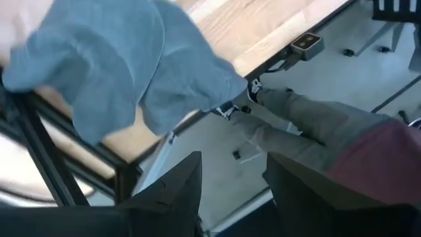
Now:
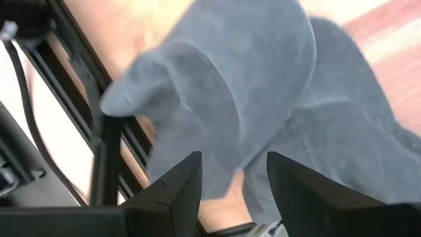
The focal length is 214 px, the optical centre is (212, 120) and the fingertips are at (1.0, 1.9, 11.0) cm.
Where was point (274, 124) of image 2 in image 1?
[151, 68]
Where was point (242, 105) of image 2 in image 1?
[128, 60]
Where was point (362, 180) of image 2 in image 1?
[202, 87]
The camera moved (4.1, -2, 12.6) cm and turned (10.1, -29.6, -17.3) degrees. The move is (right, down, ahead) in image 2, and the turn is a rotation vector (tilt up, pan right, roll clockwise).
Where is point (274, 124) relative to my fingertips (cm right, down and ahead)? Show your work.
In image 1: (151, 68)
Lens distortion: small
Corrected for the turn = (151, 68) rotated by (-10.1, 29.6, 17.3) degrees = (275, 108)
Shift in y = 108 − 124 = -16 px
Pixels from centre = 108 − 120 = -12 px
Depth = (focal length × move down − pixels from centre × move ahead) / shift = (214 × (-2) − (-12) × 12.6) / (-16) = (-428 − (-151.2)) / (-16) = -276.8 / (-16) = 17.3 cm
Right of the camera = (x − centre x) × depth / focal length = (274 − 212) × 17.3 / 214 = 5.0 cm
Down from the camera = (y − centre y) × depth / focal length = (124 − 120) × 17.3 / 214 = 0.3 cm
From the fingertips = (right, down, depth) − fingertips = (5.0, 0.3, 17.3) − (1.0, 1.9, 11.0) = (4.0, -1.6, 6.3) cm
If I closed now, would that point be between the fingertips? no
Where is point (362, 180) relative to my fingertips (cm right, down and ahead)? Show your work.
In image 1: (202, 87)
Lens distortion: small
Corrected for the turn = (202, 87) rotated by (-10.1, 29.6, 17.3) degrees = (325, 140)
Shift in y = 140 − 180 = -40 px
Pixels from centre = 140 − 120 = 20 px
Depth = (focal length × move down − pixels from centre × move ahead) / shift = (214 × (-2) − 20 × 12.6) / (-40) = (-428 − 252) / (-40) = -680 / (-40) = 17.0 cm
Right of the camera ≈ 12.1 cm
Down from the camera ≈ 4.8 cm
From the fingertips = (right, down, depth) − fingertips = (12.1, 4.8, 17.0) − (1.0, 1.9, 11.0) = (11.1, 2.9, 6.0) cm
If I closed now, would that point be between the fingertips? no
